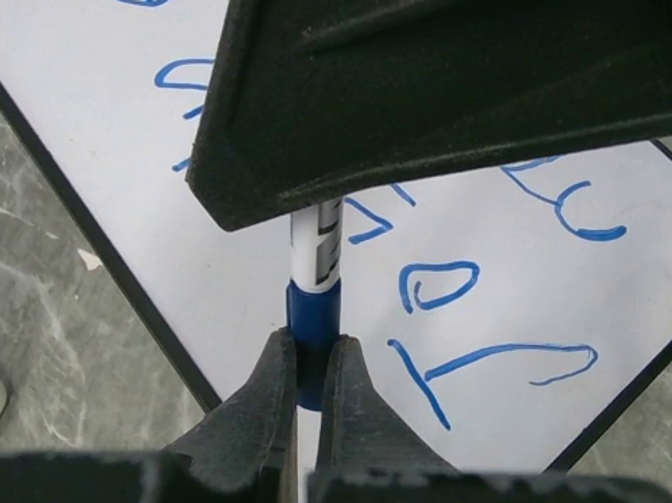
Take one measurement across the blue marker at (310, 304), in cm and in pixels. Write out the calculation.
Actual size ≈ 1.2 cm
Opposite edges: (286, 304), (340, 304)
Apparent size = 340 − 286 = 54 px
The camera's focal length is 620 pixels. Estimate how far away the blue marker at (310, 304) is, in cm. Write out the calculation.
Distance from the camera = focal length × actual size ÷ apparent size = 620 × 1.2 ÷ 54 = 13.8 cm
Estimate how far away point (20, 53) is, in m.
0.248
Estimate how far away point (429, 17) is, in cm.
7.8
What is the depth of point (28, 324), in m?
0.414
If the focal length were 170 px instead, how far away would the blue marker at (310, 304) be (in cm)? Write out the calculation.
Distance from the camera = focal length × actual size ÷ apparent size = 170 × 1.2 ÷ 54 = 3.8 cm
